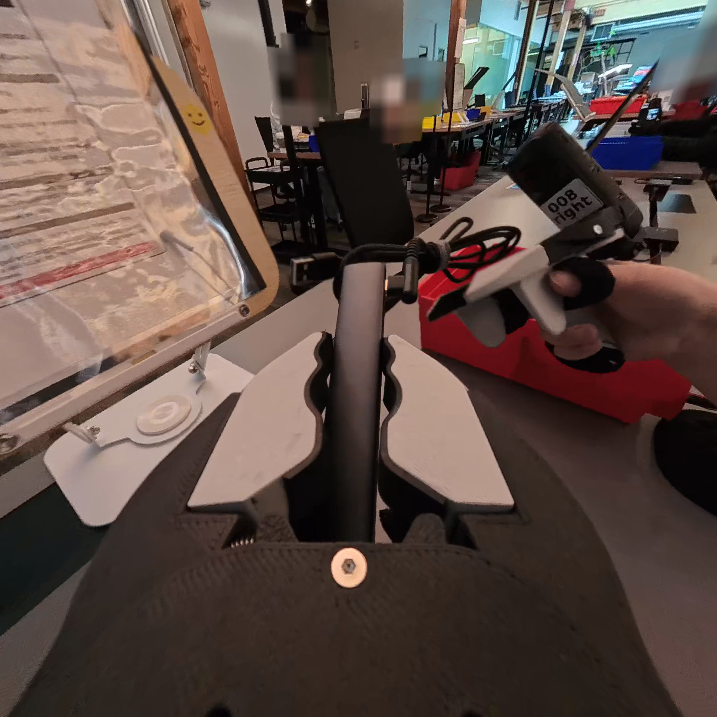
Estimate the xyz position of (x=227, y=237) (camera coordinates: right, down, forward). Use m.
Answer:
(-0.134, -0.124, 0.308)

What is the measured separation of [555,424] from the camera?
0.347 metres

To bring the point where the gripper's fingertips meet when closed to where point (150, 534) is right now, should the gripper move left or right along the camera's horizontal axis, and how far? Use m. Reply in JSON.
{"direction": "left", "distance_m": 0.040}

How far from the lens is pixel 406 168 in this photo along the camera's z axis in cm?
474.7

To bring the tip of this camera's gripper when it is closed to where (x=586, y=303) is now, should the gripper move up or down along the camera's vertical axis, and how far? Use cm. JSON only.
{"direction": "up", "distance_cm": 2.8}

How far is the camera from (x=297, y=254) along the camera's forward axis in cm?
246.1

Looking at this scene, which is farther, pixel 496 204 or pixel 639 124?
pixel 639 124

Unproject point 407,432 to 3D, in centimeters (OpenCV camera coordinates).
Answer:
(1.3, 2.0, 8.0)

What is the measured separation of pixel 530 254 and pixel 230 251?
10.76 inches

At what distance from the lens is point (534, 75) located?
4.814m

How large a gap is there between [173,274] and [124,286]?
1.53 inches

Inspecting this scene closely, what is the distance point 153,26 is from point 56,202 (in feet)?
15.790

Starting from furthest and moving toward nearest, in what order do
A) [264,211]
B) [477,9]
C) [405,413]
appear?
[477,9], [264,211], [405,413]

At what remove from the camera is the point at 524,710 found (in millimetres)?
37

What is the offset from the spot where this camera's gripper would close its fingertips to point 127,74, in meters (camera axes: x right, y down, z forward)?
(-0.184, -0.217, 0.096)

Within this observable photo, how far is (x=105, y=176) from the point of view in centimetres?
23.5

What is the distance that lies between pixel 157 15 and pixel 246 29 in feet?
4.310

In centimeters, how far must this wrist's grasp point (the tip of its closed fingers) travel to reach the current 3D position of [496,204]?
128.5

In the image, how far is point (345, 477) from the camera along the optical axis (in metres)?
0.104

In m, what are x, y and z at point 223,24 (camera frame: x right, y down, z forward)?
(-1.689, -4.178, 3.763)

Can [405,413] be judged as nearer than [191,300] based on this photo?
Yes

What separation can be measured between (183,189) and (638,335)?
397mm

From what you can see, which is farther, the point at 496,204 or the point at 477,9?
the point at 477,9

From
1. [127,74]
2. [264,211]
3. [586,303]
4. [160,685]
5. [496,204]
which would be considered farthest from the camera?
[264,211]

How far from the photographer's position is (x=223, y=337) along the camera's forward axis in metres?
1.217

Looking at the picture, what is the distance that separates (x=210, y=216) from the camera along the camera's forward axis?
29.6 centimetres

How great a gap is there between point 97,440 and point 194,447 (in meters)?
0.392
